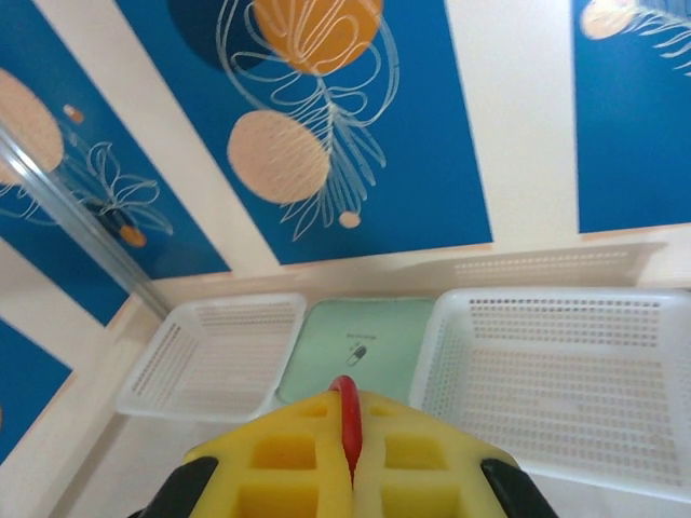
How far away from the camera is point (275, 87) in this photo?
596 millimetres

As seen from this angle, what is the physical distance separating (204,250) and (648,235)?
791 mm

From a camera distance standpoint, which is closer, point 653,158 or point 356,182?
point 653,158

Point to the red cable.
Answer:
(346, 399)

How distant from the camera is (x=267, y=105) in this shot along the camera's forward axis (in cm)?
61.9

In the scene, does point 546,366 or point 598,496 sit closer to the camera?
point 598,496

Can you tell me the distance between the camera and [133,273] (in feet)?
3.270

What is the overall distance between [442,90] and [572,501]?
1.752ft

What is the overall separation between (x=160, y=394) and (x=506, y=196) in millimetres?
751

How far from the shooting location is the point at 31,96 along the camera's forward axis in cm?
71.1

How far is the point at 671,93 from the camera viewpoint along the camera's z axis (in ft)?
1.575

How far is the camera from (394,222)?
0.718m

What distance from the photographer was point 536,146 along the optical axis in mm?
563

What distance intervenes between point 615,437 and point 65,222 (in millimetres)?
1030

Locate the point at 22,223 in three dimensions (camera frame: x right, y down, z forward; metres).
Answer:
(-0.618, -0.068, 0.808)

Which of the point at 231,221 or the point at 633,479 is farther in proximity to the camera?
the point at 231,221

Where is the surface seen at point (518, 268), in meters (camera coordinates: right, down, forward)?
(0.298, 0.016, 0.720)

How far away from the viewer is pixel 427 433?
72 mm
